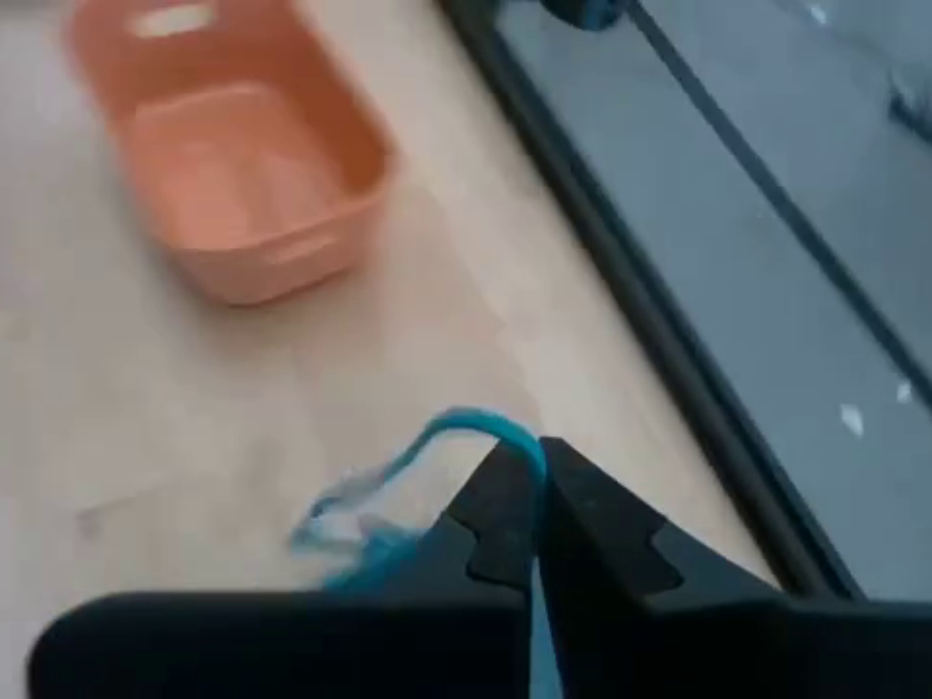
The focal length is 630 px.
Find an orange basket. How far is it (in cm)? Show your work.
Location: (247, 133)
Opposite edges: (128, 173), (342, 76)
Apparent size = √((342 − 128)² + (173 − 76)²) = 235 px
True size ≈ 10.9 cm
Depth = focal length × true size / apparent size = 630 × 10.9 / 235 = 29.2 cm
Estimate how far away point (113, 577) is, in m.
0.22
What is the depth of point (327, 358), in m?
0.28
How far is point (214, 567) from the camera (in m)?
0.23
